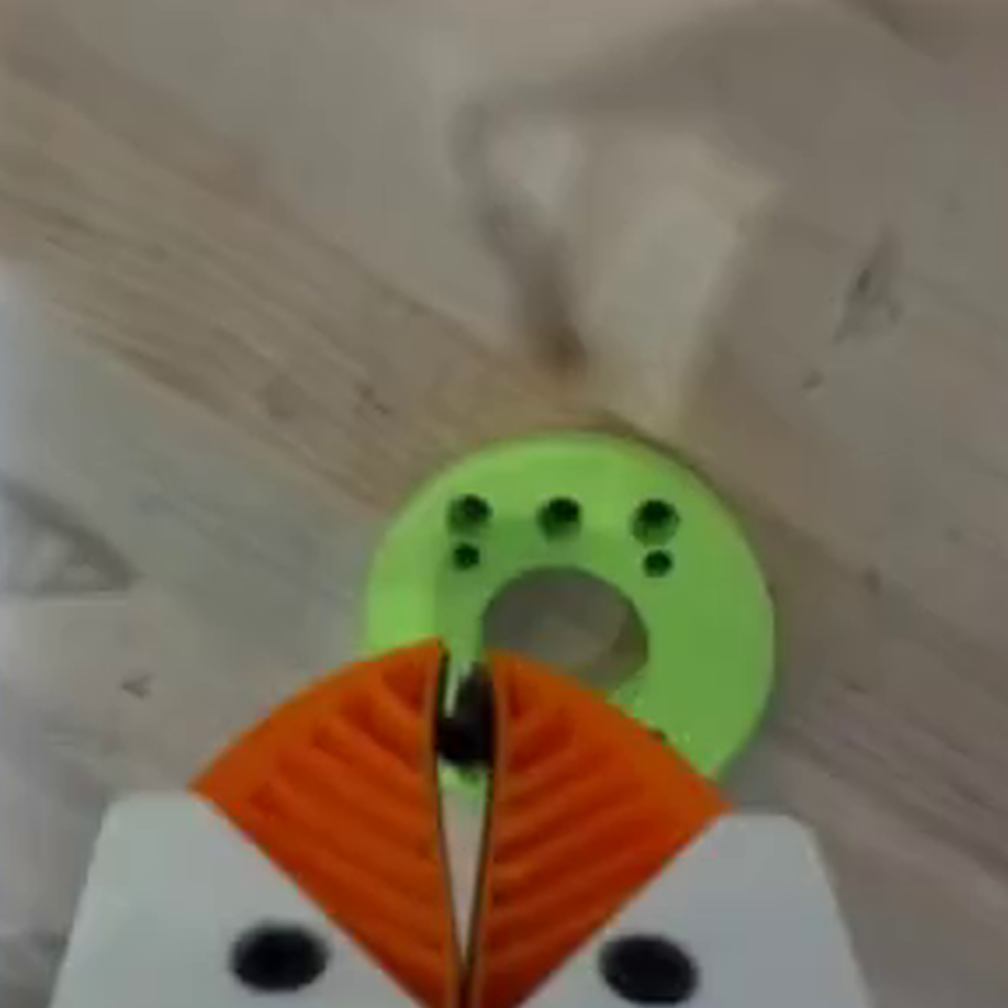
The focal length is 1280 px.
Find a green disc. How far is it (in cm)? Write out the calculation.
Pixel: (568, 498)
Endpoints: (404, 510), (775, 646)
Size in the image = sqrt((775 - 404)**2 + (646 - 510)**2) = 395 px
Physical size ~ 8.4 cm
Distance = focal length * physical size / size in the image = 1280 * 8.4 / 395 = 27.2 cm
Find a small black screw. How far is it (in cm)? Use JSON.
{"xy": [645, 967], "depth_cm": 11.3}
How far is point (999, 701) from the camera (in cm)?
28.2
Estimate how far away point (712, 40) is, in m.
0.245
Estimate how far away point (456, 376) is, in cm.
27.9
